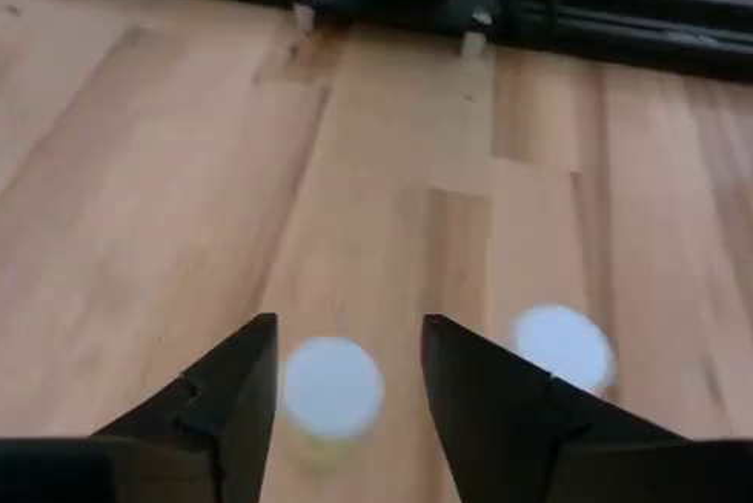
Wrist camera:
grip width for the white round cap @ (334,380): 2.5 centimetres
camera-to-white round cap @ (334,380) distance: 12.9 centimetres
